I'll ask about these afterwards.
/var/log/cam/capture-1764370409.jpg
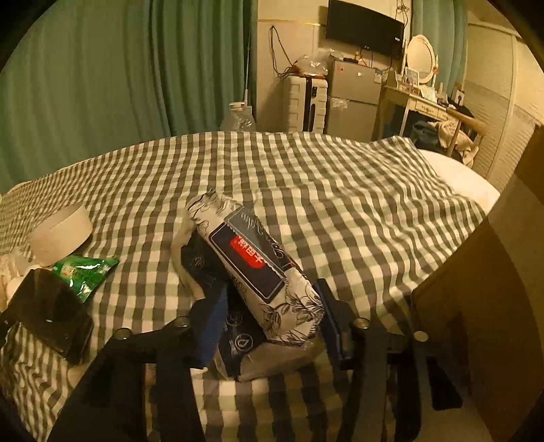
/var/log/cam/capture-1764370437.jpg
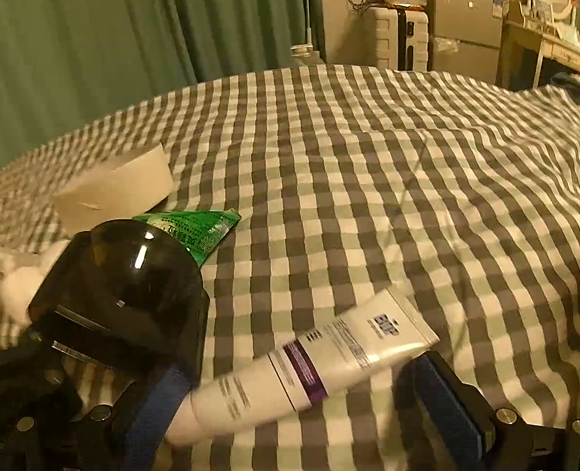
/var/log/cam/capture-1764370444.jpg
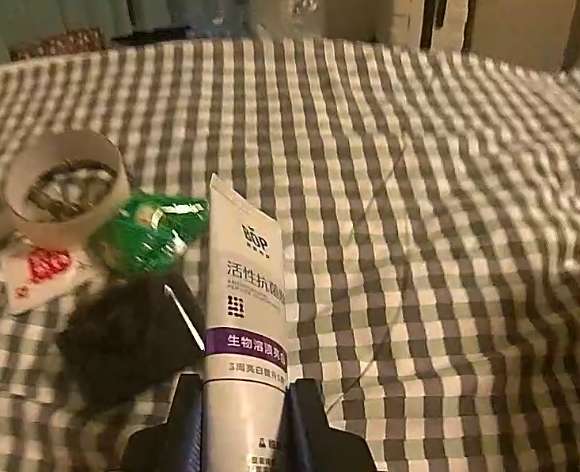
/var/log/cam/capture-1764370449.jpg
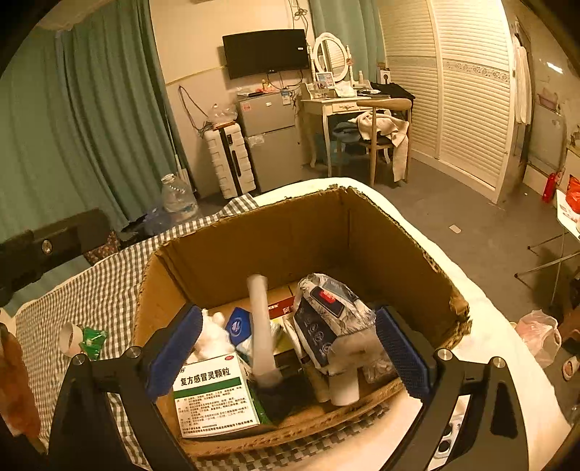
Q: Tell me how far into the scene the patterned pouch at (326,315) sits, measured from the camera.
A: 21.6 centimeters
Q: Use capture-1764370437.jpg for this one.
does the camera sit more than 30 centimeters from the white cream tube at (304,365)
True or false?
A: false
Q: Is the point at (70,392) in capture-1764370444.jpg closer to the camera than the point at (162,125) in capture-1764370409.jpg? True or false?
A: true
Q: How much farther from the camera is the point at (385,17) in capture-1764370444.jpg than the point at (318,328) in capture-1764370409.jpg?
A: 152.3 centimeters
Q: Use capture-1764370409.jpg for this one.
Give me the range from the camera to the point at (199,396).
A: 8.6 centimeters
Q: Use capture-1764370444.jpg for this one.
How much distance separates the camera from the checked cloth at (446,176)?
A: 33.5 centimeters
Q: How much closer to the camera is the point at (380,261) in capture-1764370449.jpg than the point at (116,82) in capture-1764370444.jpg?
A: 13.8 centimeters
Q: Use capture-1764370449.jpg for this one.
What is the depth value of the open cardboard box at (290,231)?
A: 30.1 centimeters
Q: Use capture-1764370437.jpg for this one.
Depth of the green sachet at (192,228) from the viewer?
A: 14.5 centimeters
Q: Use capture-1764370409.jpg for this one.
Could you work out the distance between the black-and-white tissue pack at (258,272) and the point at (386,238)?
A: 13.1 centimeters
